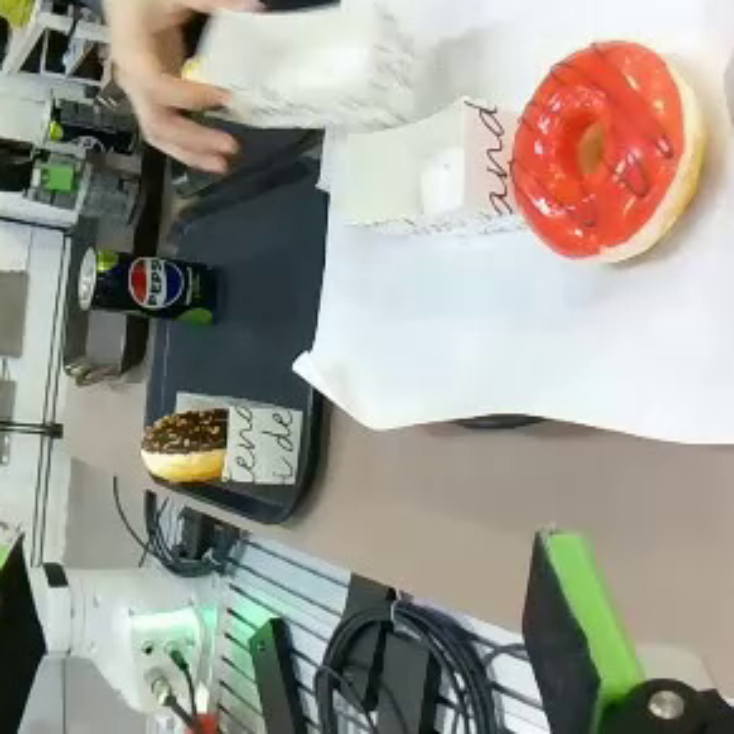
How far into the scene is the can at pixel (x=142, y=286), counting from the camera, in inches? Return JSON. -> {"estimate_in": 29.8}
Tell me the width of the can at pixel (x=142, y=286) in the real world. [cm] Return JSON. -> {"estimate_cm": 5.1}
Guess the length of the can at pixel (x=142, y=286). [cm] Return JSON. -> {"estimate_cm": 11.9}
